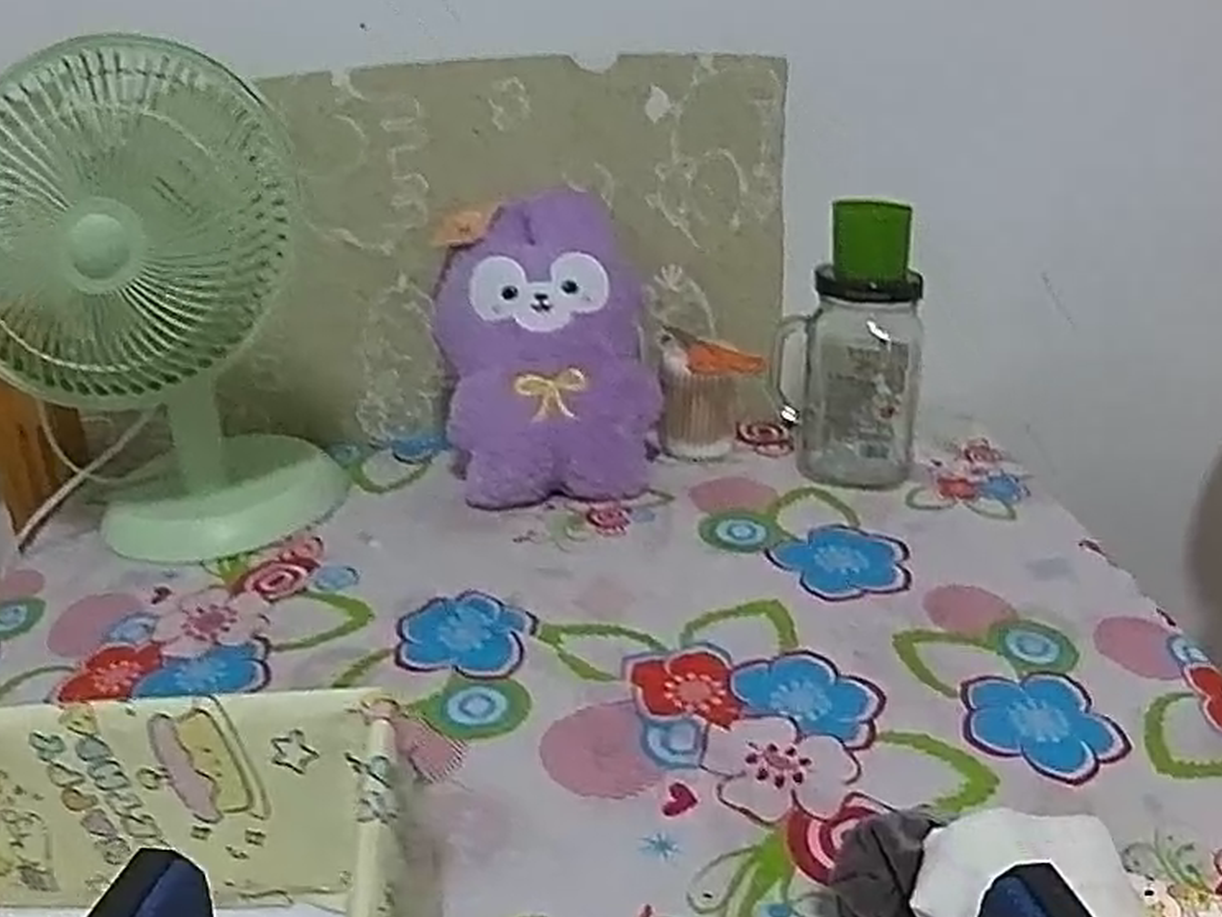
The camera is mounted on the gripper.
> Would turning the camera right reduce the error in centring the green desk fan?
No.
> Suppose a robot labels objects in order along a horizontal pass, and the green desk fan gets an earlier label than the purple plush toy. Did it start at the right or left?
Left.
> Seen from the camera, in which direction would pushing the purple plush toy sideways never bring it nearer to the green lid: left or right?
Left.
